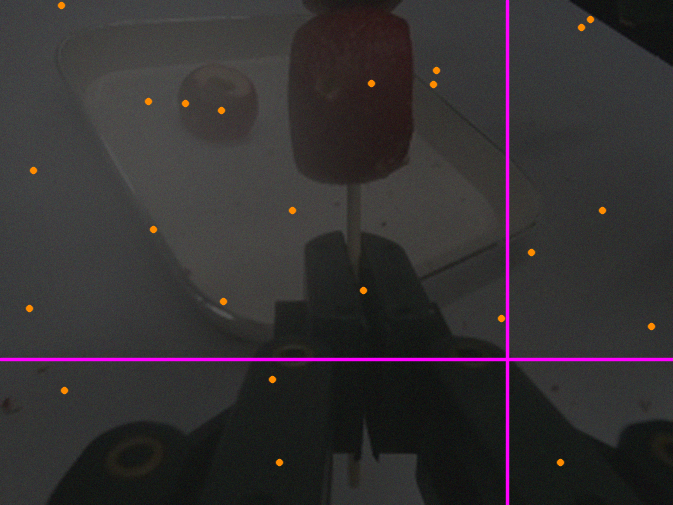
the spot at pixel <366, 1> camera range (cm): 8.4
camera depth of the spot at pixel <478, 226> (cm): 20.6
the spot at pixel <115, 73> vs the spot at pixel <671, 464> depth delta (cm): 13.9
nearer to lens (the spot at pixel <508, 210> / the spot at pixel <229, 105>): spot at pixel <229, 105>
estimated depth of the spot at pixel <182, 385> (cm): 12.5
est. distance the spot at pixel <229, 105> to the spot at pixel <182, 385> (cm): 10.0
